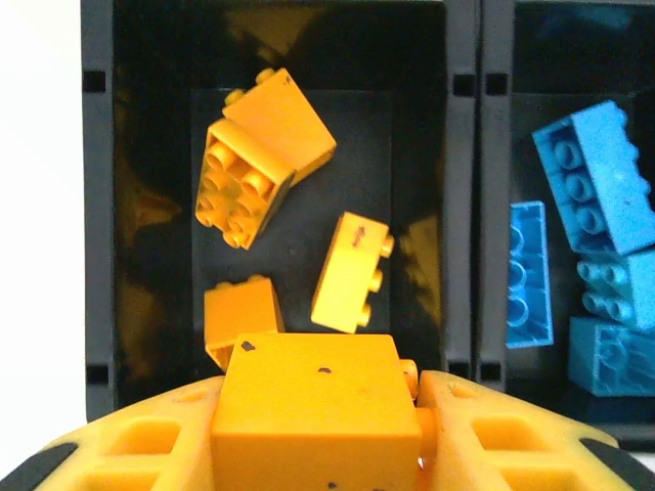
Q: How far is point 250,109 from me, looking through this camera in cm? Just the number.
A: 16.4
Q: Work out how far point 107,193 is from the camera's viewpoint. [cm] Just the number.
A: 12.2
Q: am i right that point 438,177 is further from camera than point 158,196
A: no
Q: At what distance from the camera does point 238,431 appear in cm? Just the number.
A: 6.9
